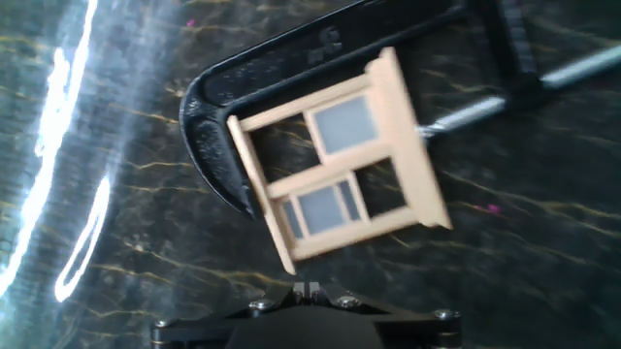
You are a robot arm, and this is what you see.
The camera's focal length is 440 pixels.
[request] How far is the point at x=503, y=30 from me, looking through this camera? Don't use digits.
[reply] fourteen inches
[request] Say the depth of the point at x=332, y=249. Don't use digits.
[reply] sixteen inches
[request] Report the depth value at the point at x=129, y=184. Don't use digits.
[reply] sixteen inches
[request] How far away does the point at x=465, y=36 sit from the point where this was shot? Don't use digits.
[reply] fifteen inches
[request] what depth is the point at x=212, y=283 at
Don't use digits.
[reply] sixteen inches
